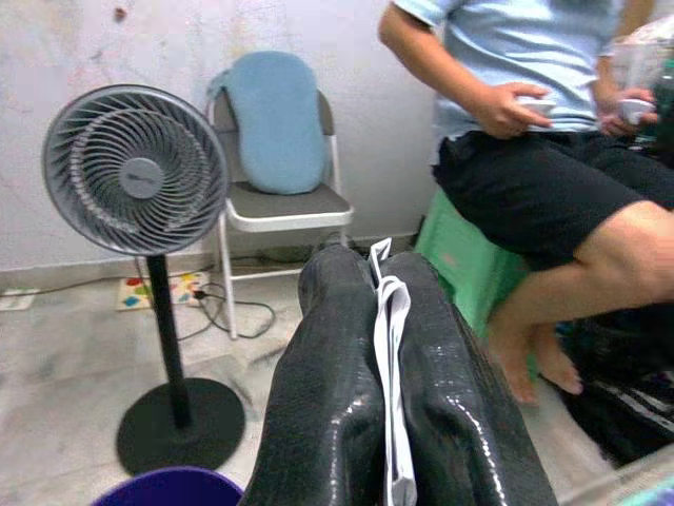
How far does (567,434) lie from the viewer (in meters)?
1.076

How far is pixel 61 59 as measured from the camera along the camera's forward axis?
118.0cm

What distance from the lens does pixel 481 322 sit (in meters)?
0.987

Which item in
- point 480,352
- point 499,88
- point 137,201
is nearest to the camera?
point 480,352

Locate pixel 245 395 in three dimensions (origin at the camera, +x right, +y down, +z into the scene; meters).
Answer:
(-0.233, 0.372, 1.099)

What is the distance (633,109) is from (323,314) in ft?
3.447

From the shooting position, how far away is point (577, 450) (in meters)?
1.041

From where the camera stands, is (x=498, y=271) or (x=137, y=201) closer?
(x=137, y=201)

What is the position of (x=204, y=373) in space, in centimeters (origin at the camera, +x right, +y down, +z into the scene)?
(-35.4, 33.1, 115.1)

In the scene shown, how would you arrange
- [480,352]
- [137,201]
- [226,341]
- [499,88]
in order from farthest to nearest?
[226,341] > [499,88] > [137,201] > [480,352]

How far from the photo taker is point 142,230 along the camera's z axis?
0.660m

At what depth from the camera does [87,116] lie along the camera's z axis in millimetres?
592

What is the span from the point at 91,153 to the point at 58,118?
5.8cm

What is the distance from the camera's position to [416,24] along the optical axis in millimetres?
848

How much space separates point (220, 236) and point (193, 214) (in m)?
0.620

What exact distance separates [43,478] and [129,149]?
722mm

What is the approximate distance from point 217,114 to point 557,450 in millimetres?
1284

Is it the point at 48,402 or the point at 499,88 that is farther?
the point at 48,402

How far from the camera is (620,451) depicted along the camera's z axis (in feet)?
3.278

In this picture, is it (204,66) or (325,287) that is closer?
(325,287)

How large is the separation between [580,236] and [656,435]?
0.586 m

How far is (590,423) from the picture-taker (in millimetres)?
1078

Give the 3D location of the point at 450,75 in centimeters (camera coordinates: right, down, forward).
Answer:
(21.9, -33.7, 82.9)
